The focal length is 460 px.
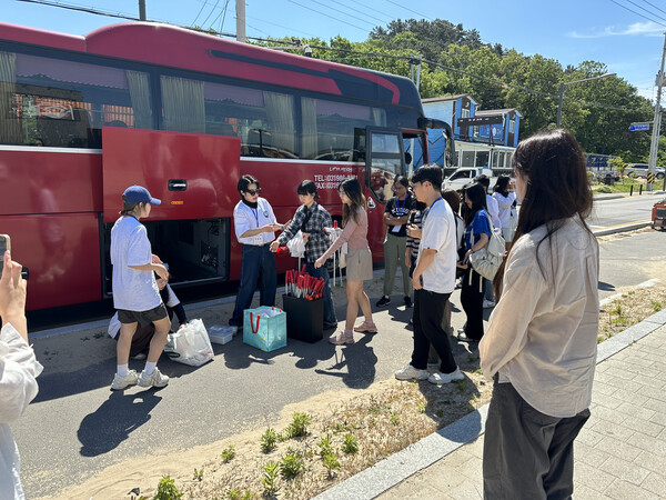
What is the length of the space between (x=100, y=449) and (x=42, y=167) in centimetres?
363

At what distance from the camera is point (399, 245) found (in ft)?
23.6

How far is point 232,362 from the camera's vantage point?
5000mm

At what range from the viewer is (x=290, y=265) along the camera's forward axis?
8195mm

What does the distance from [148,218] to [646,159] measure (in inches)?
3173

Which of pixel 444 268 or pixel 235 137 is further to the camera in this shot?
pixel 235 137

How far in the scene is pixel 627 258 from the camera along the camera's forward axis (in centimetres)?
1151

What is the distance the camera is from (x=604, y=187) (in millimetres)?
41031

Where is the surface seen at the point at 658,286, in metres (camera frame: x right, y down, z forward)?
(6.11, 0.68, 8.57)

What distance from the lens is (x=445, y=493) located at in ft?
9.29

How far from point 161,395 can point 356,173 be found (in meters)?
5.68

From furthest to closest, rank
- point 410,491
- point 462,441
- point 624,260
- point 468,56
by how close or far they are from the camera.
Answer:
point 468,56 → point 624,260 → point 462,441 → point 410,491

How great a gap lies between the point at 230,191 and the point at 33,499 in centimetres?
476

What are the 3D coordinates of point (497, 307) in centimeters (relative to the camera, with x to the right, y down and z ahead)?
(69, 24, 192)

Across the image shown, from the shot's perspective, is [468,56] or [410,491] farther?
[468,56]

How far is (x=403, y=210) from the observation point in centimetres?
706

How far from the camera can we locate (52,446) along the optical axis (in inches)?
134

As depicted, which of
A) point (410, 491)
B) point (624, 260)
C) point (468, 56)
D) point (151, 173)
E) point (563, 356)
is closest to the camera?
point (563, 356)

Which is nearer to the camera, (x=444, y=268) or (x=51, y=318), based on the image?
(x=444, y=268)

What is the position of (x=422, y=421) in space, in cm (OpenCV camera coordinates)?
(73, 140, 372)

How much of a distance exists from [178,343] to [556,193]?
4.15m

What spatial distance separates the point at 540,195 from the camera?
1.88 metres

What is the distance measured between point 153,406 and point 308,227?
9.05ft
